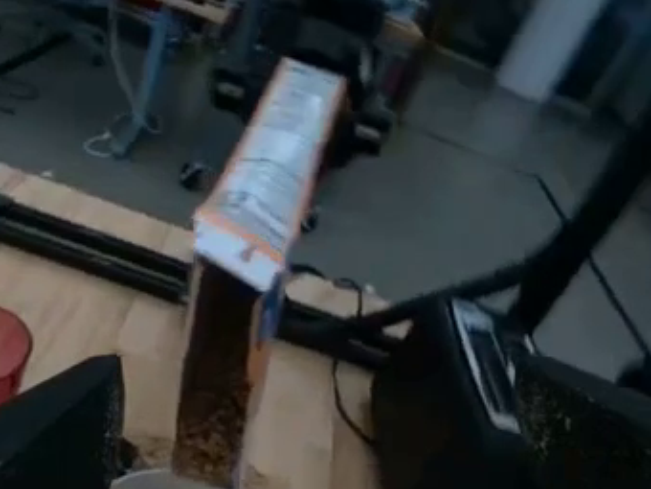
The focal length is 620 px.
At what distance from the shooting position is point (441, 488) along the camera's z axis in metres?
0.594

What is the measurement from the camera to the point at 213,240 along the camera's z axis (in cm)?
32.4

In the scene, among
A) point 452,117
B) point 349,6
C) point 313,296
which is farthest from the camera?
point 452,117

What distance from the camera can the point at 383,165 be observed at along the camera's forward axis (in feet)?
13.606

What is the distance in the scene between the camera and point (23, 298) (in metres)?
0.712

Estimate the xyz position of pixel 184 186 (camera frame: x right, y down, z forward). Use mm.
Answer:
(-680, -274, 2954)

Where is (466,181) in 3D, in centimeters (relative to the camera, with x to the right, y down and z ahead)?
(98.1, -43.9, 450.5)

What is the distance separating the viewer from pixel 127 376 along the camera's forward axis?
0.676 m

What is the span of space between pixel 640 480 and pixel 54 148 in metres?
3.047

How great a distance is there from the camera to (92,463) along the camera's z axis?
0.285ft

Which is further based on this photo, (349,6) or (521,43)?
(521,43)

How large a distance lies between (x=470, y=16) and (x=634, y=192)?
5.464m

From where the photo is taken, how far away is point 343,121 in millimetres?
616

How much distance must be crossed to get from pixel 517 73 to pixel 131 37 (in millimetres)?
3620

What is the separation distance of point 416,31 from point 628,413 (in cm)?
275.1

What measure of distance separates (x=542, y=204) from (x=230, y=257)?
473.2 centimetres

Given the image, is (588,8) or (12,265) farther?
(588,8)

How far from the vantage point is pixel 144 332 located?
2.442 feet

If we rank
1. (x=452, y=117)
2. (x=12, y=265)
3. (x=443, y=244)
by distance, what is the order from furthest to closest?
(x=452, y=117), (x=443, y=244), (x=12, y=265)

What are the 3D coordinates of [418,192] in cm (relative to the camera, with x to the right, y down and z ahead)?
(57.2, -31.9, 397.7)

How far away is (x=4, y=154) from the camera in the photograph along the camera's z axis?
2609 millimetres

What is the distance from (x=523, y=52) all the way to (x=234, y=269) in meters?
6.108

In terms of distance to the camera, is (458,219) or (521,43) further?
(521,43)
